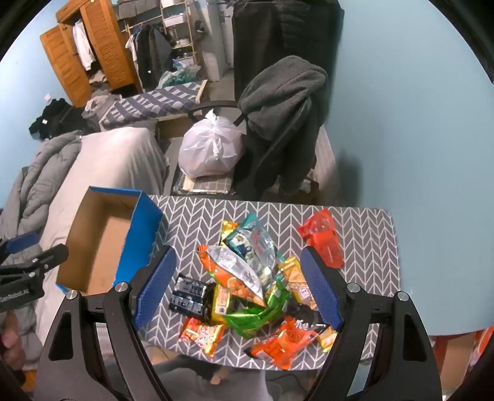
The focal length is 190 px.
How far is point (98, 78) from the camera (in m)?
1.61
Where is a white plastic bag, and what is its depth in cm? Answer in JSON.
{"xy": [211, 145], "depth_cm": 69.1}
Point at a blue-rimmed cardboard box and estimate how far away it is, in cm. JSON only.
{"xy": [112, 234], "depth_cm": 45.7}
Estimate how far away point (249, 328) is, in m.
0.29
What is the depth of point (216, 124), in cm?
71.3
